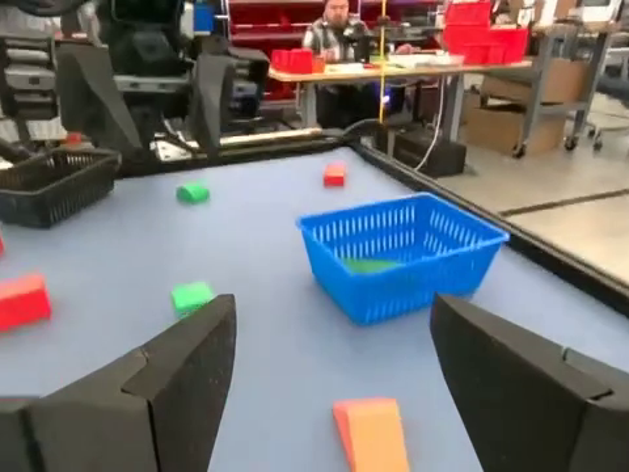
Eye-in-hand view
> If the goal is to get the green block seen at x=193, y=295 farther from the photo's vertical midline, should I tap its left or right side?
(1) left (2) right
2
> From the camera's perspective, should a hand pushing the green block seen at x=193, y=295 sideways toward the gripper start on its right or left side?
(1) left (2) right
1
